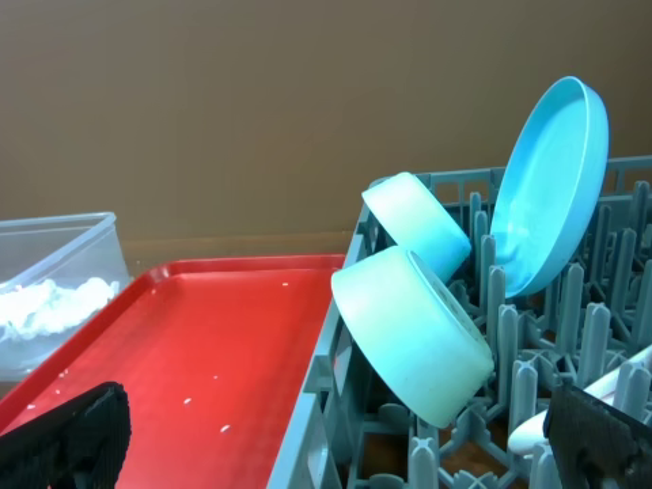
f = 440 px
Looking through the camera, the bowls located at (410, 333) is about 0.234 m away.
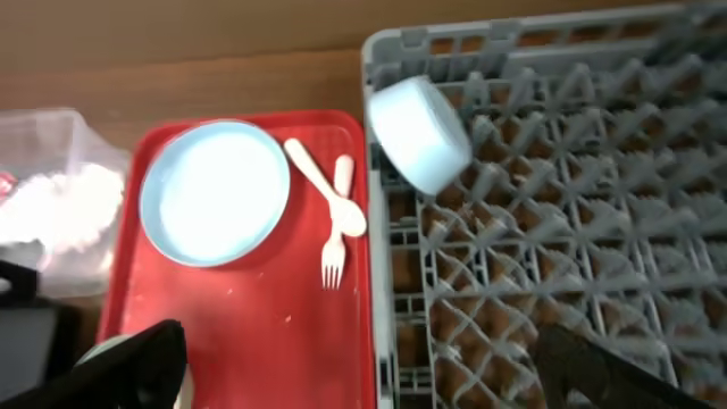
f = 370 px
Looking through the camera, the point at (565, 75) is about 0.439 m away.
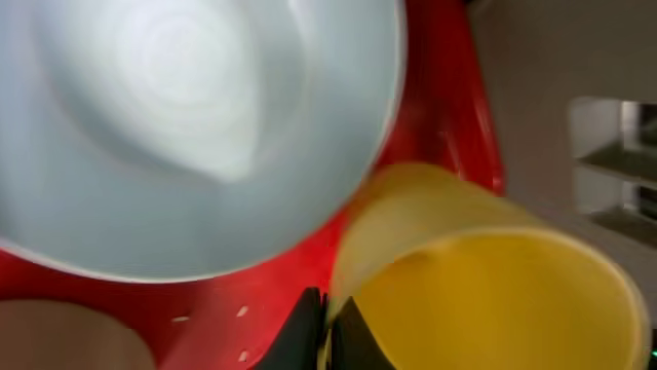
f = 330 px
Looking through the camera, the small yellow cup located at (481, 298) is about 0.116 m away.
